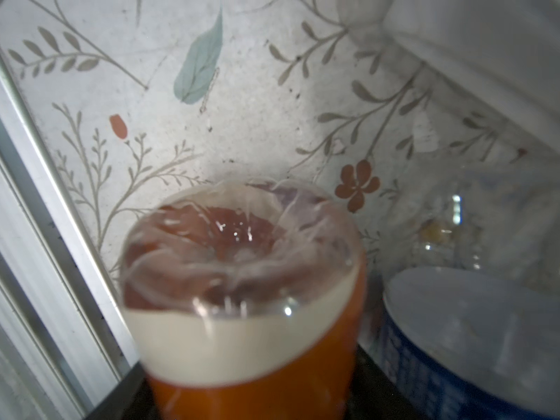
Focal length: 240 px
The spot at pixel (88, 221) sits 9 cm from the camera.
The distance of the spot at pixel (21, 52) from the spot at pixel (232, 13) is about 8 cm.
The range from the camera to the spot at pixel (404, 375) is 8 cm.
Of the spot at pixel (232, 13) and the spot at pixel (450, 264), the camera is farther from the spot at pixel (450, 264).
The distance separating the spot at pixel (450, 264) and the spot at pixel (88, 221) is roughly 16 cm.
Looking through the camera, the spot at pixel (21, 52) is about 7 cm away.
